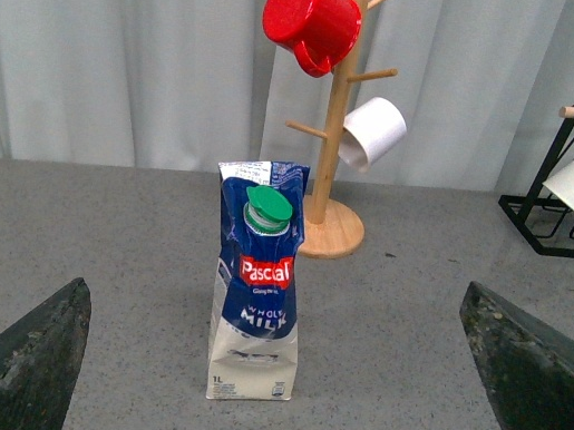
**Question:** Determine which object is narrower in real life: the green cap at (268, 212) or the red cup.
**Answer:** green cap

**Question:** What 3D move in camera directions (left/right, up/down, forward/back) takes the green cap at (268, 212) to the position of the red cup at (312, 20)? [mm] Positive means right and down and forward.
**Answer:** +48, -170, +104

